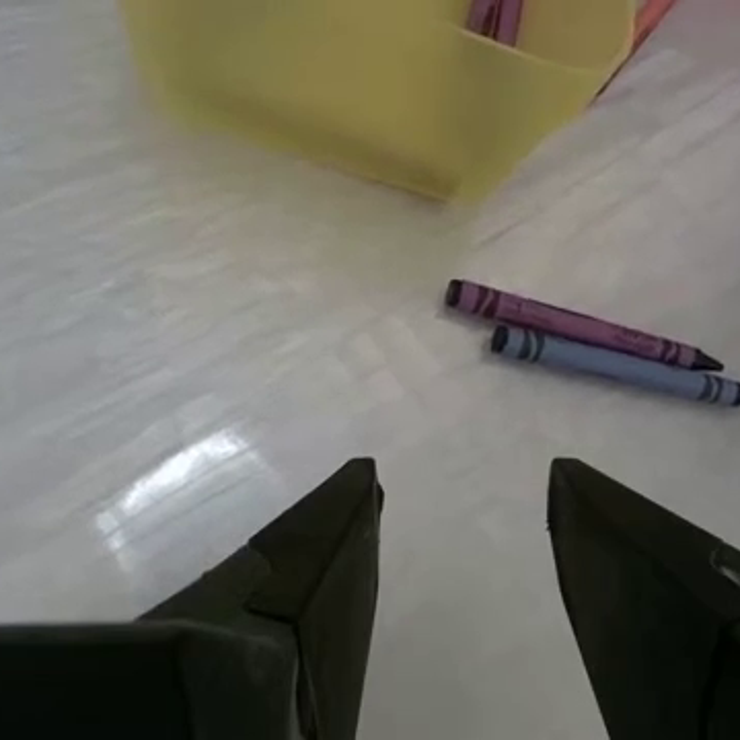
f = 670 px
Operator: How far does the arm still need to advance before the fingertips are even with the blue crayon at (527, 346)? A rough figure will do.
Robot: 88 mm.
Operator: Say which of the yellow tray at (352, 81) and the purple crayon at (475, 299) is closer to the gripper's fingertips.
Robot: The purple crayon.
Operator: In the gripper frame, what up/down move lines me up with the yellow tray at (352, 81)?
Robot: Up 68 mm.
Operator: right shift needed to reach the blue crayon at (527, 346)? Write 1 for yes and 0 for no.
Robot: 1
